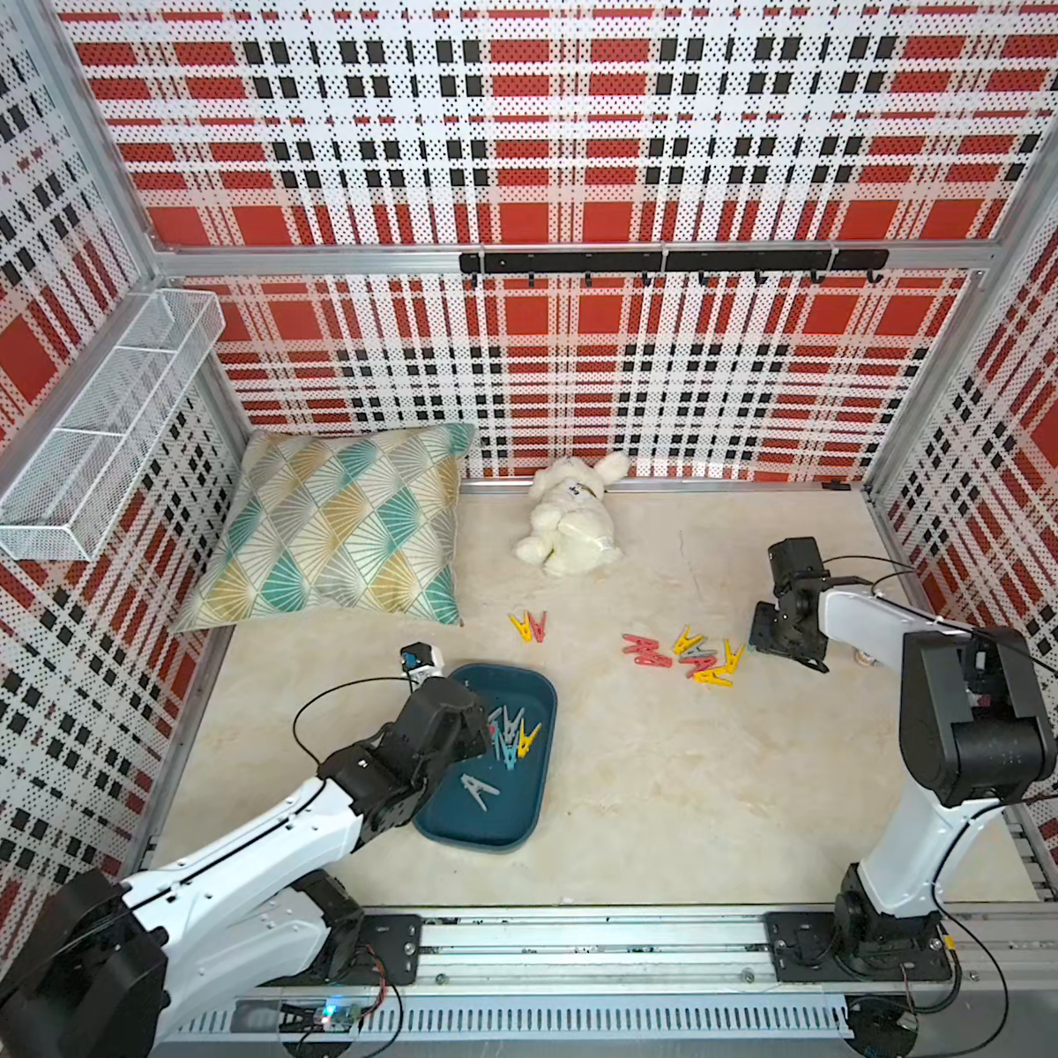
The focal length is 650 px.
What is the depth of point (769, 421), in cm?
119.2
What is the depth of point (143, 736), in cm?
90.8
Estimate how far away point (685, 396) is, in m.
1.15
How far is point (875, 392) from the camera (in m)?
1.13
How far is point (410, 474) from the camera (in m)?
1.05
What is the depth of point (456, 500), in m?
1.10
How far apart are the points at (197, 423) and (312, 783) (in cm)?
74.7
